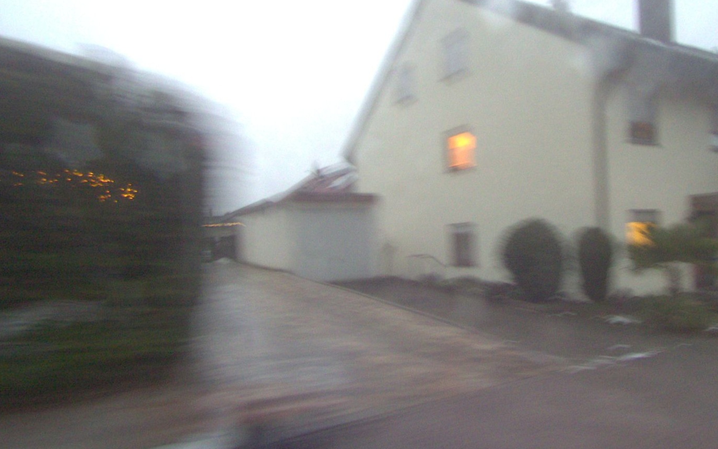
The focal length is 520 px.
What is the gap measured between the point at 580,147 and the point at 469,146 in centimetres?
437

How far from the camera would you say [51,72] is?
322 centimetres

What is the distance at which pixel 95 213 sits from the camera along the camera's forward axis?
338cm

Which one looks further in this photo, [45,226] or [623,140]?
[623,140]

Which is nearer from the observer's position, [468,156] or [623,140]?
[623,140]

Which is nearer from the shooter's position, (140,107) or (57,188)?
(57,188)

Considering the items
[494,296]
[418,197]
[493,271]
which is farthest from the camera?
[418,197]

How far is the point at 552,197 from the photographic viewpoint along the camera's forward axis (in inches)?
492

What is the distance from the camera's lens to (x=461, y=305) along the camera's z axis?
10.6m

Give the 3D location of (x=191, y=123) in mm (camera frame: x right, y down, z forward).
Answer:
(-1188, -696, 3897)

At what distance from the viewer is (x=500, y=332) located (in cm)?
804

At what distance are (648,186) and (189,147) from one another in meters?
11.6

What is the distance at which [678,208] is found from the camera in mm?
12582

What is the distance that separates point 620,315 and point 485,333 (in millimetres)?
3326

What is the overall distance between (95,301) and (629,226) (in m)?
11.6

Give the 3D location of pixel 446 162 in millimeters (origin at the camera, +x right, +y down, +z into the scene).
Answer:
(2814, -1887, 16489)

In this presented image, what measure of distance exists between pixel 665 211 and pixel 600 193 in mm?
2484

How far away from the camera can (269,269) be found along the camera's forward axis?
16634mm

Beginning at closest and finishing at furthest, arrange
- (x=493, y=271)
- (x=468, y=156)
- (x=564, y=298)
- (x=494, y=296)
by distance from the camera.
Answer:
(x=564, y=298) < (x=494, y=296) < (x=493, y=271) < (x=468, y=156)

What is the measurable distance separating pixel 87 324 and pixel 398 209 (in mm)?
16177

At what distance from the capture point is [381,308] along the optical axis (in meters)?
9.30

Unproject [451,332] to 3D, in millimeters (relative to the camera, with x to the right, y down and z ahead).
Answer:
(1380, 1524, 7469)

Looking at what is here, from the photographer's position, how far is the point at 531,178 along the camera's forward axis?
1309 centimetres
